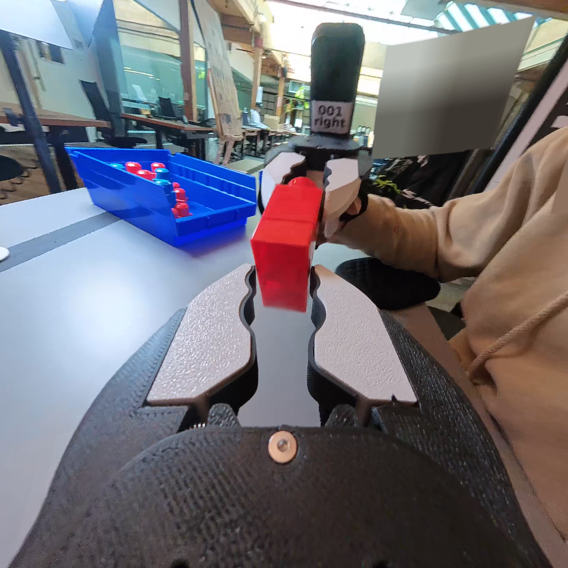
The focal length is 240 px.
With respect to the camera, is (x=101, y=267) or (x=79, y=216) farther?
(x=79, y=216)

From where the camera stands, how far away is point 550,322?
20.6 cm

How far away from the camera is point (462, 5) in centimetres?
369.7

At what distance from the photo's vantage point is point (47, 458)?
15.3cm

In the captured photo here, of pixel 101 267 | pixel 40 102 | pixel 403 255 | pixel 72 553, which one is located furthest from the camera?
pixel 40 102

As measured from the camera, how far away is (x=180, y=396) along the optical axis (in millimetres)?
63

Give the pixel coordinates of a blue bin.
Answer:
(190, 215)

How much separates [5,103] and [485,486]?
9.339ft

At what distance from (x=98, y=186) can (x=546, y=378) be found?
0.667m

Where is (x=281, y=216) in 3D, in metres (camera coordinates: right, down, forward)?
(-0.001, -0.037, 0.131)

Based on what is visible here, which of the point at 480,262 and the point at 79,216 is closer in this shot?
the point at 480,262

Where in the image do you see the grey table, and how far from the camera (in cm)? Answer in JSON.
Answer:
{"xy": [92, 292], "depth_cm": 28.4}

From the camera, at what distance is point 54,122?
4.703ft

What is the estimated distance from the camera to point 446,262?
0.373 meters

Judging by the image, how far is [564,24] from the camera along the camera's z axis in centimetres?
349.5

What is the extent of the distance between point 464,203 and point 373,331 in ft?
1.299

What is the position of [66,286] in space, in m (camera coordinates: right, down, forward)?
(-0.261, 0.003, 0.285)

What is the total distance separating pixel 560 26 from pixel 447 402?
657.3 cm

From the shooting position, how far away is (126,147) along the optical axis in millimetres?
3369
